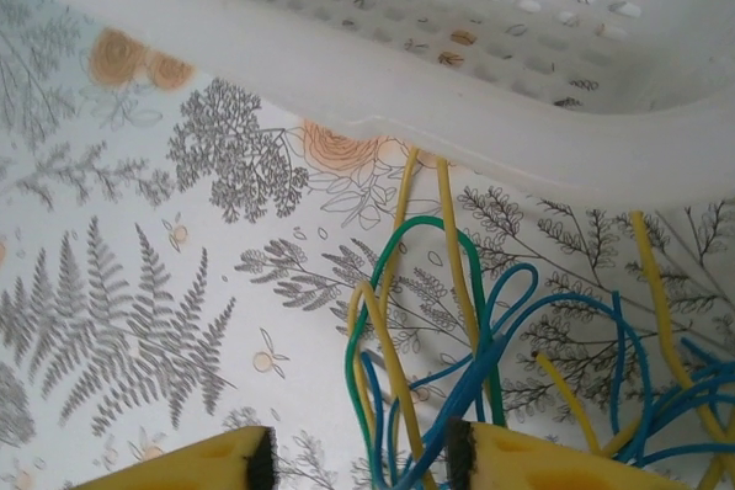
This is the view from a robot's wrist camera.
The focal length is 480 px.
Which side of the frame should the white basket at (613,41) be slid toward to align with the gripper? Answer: left
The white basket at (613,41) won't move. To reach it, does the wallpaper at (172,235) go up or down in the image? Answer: up
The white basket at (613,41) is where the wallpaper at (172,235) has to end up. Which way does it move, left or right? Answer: right
